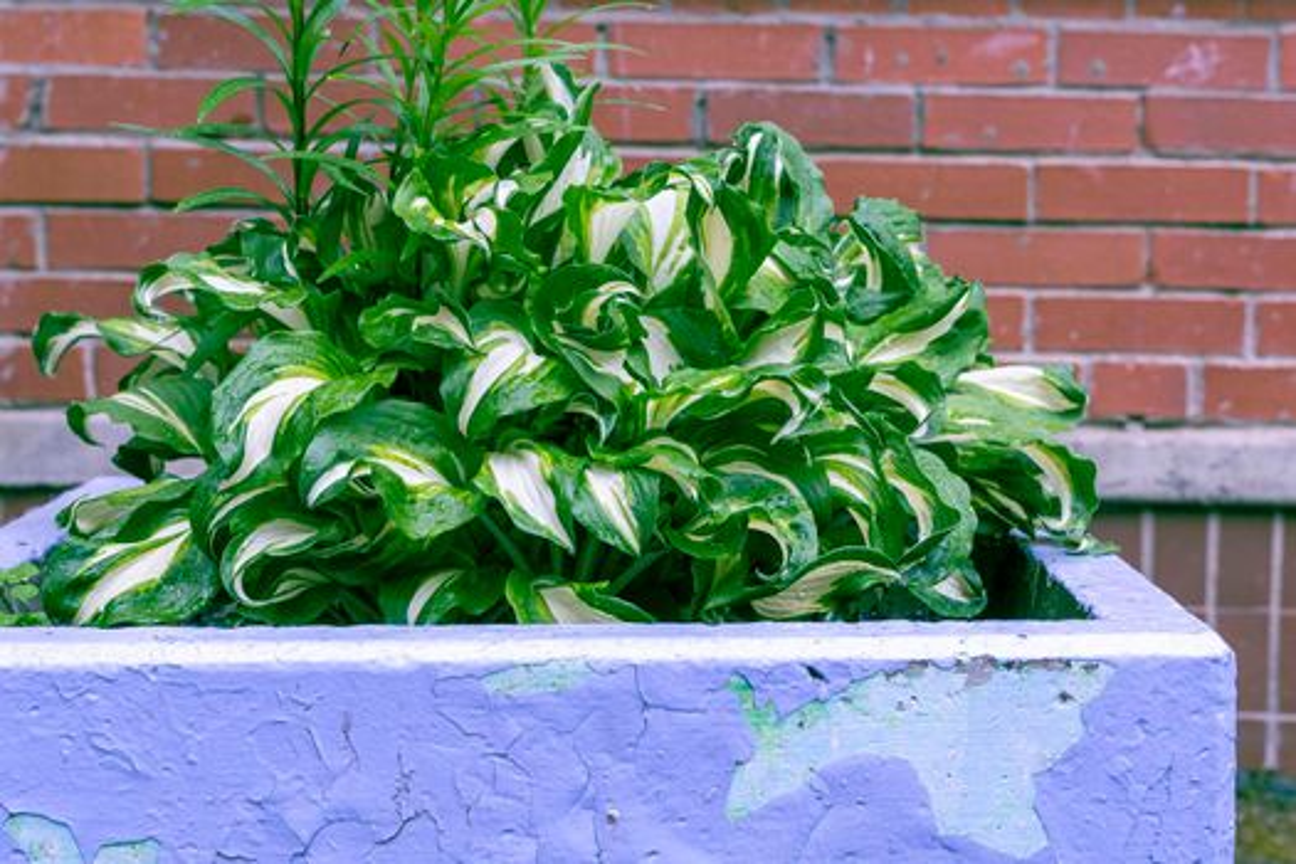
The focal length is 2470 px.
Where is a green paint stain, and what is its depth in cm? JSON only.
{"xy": [539, 677], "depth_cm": 182.2}
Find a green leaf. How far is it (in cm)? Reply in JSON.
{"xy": [393, 467], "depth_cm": 195.6}
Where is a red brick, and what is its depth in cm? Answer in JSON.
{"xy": [1040, 255], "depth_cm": 289.1}
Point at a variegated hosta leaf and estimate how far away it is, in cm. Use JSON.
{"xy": [282, 398], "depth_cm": 198.2}
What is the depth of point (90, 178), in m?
2.866
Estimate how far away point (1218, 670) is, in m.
1.835
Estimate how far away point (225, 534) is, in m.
2.018
